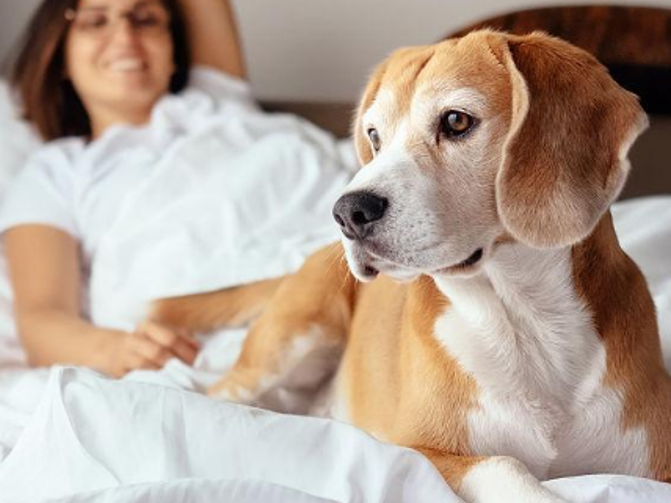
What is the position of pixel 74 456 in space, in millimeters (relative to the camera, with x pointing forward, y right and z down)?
(1211, -279, 219)

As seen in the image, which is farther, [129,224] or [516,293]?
[129,224]

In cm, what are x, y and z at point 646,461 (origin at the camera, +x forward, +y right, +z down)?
(125, 35, 23)

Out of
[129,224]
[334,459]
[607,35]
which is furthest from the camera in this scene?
[607,35]

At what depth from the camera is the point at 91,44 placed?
237 cm

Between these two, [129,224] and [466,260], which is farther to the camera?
[129,224]

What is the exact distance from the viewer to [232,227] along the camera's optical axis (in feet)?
6.81

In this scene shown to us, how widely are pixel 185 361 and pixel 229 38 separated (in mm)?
1022

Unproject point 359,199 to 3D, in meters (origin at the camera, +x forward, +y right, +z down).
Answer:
(1.12, 0.02, -0.05)

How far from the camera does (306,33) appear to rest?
2.95m

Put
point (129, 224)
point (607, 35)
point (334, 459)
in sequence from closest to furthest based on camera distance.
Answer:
1. point (334, 459)
2. point (129, 224)
3. point (607, 35)

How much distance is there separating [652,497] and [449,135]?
423 millimetres

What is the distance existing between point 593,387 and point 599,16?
1.53 metres

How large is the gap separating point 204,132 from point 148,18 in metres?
0.34

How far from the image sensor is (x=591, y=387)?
4.02 feet

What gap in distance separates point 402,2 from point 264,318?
4.84ft

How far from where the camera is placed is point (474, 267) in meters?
1.18

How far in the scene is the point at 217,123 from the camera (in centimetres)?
230

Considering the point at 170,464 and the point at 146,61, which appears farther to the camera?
the point at 146,61

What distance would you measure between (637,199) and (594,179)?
1.19 metres

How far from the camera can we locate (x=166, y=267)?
2.01 metres

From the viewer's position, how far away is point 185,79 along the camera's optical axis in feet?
8.24

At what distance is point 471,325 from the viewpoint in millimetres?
1247
